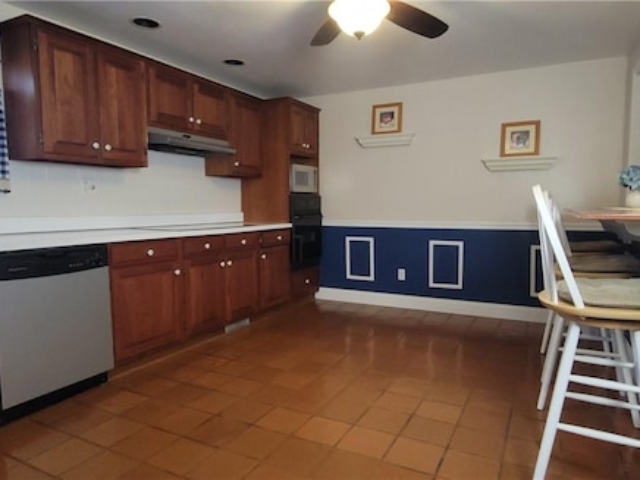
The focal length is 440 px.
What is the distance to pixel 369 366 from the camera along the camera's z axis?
9.05 ft

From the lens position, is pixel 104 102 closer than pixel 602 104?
Yes

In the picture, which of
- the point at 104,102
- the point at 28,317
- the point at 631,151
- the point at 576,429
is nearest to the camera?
the point at 576,429

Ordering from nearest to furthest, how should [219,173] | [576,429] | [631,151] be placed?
1. [576,429]
2. [631,151]
3. [219,173]

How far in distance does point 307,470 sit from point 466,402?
0.99m

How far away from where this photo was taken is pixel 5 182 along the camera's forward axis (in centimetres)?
229

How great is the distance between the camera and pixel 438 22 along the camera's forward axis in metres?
2.27

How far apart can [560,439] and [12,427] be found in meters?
2.42

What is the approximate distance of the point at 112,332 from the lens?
7.87 ft

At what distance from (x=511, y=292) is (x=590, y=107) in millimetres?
1599

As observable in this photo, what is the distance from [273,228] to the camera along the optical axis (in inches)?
153

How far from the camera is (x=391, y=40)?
3063mm

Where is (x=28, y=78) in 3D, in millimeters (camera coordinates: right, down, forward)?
(-1584, -877, 2292)

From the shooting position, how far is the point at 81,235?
2393mm

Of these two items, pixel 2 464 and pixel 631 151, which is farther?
pixel 631 151

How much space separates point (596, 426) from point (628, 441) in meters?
0.61

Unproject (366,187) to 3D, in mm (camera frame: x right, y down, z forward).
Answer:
(450, -528, 4437)

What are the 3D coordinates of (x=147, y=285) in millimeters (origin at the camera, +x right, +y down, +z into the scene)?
(-1059, 278, 2630)

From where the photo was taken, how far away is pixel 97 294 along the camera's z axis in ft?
7.54

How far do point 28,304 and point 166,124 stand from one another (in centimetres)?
161

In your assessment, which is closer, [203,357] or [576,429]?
[576,429]

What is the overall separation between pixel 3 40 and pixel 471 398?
318cm

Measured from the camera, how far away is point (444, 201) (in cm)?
413
